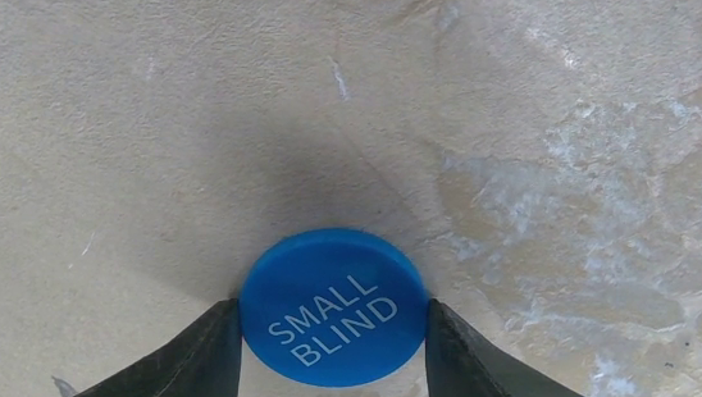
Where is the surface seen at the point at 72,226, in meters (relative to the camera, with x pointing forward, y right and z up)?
(0.138, -0.070, -0.007)

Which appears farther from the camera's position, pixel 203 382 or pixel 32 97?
pixel 32 97

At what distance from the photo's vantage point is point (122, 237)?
5.50 inches

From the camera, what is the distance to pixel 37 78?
0.396 ft

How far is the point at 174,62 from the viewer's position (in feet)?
0.391

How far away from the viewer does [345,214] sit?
0.136m

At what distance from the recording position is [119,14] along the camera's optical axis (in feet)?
0.377

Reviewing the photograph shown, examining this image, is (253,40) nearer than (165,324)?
Yes

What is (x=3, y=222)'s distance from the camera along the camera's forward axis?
0.138 metres

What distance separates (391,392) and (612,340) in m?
0.065

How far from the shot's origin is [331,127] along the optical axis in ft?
0.414

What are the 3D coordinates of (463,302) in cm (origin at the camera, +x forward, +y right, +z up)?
(14.9, 3.0, -2.8)

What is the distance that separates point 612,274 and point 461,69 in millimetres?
69

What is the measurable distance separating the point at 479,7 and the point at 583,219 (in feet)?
0.190

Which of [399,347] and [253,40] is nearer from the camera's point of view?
[253,40]

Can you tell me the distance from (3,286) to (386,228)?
0.344 feet

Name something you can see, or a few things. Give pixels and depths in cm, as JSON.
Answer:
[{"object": "round blue plastic token", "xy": [334, 306], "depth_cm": 14.1}]

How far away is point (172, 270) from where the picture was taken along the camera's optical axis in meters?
0.144
